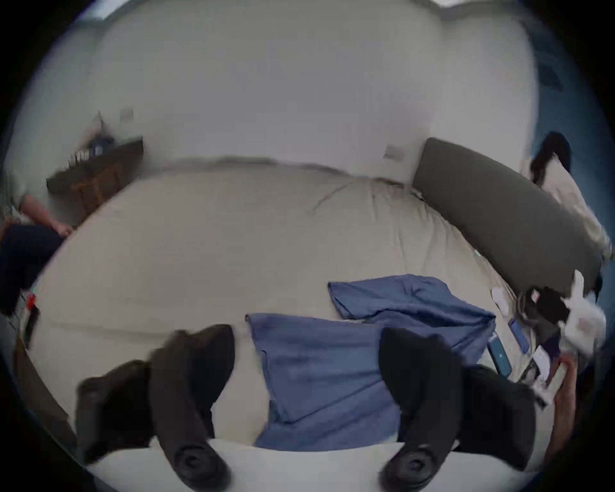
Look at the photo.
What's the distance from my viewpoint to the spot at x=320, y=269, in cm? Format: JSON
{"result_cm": 43.8}
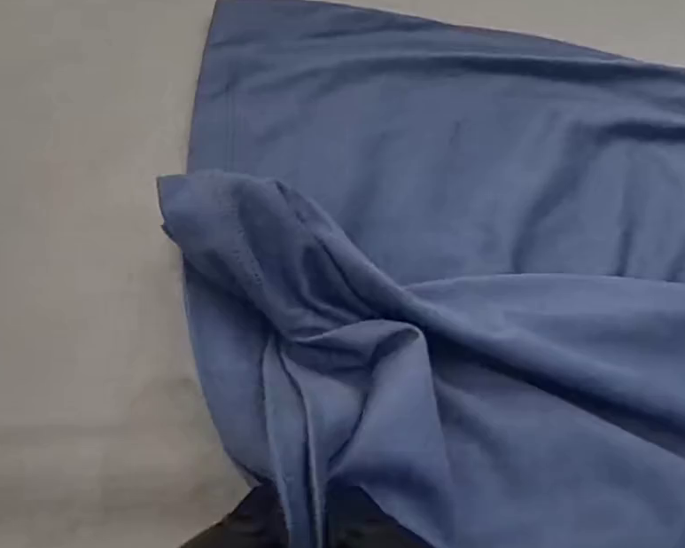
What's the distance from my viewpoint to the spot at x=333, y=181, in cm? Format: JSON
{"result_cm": 20.9}
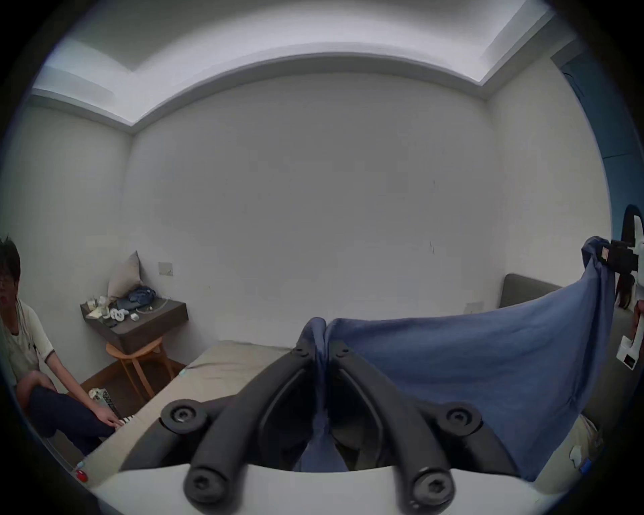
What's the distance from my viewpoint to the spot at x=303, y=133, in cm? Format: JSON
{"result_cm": 94.0}
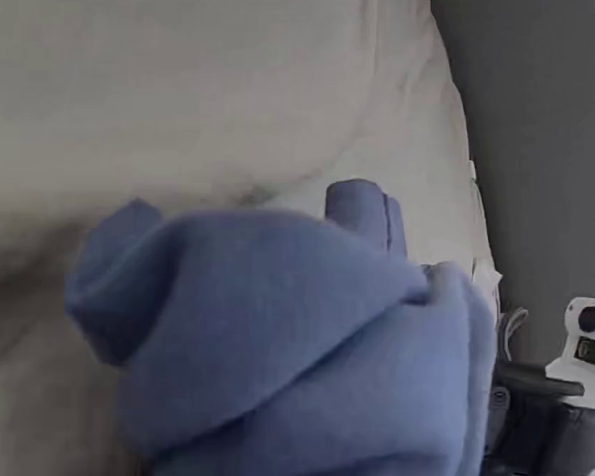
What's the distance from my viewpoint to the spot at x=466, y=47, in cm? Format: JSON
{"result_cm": 104.5}
